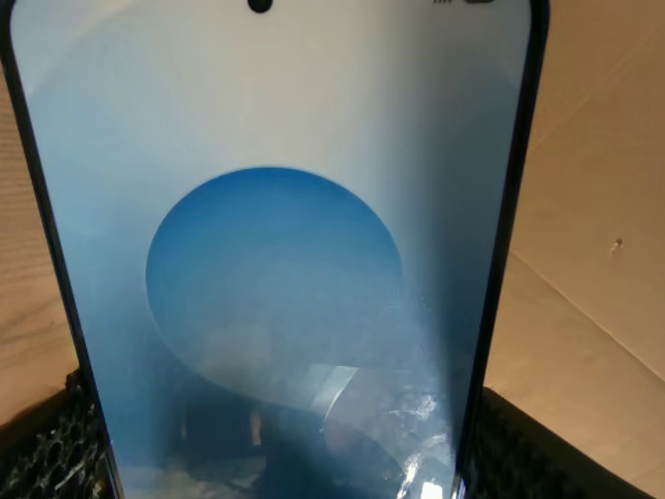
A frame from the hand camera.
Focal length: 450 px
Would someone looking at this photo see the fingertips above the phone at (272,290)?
No.

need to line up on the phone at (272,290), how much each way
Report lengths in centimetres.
Left: 0.1 cm, up: 3.0 cm.

